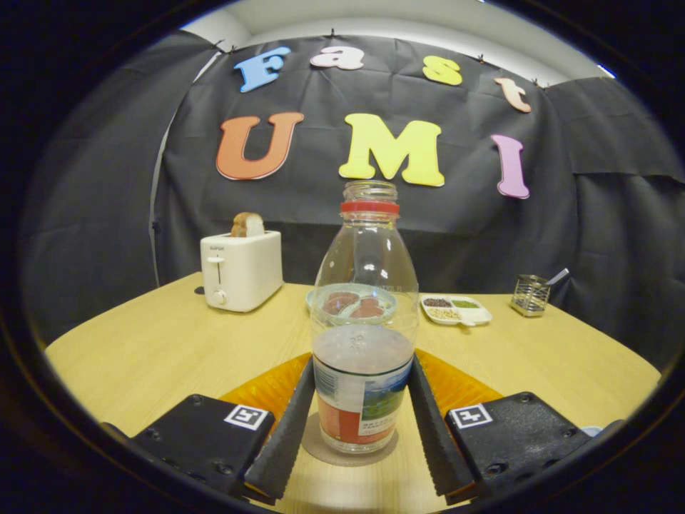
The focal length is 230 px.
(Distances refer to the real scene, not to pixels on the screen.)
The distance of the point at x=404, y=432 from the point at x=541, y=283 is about twenty-one inches.
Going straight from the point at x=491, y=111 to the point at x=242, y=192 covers forty-three inches.
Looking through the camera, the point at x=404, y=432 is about six inches away.
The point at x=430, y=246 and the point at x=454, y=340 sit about seventeen inches from each other.
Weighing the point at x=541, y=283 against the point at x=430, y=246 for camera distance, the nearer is the point at x=541, y=283.
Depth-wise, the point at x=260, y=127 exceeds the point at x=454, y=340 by fourteen inches.
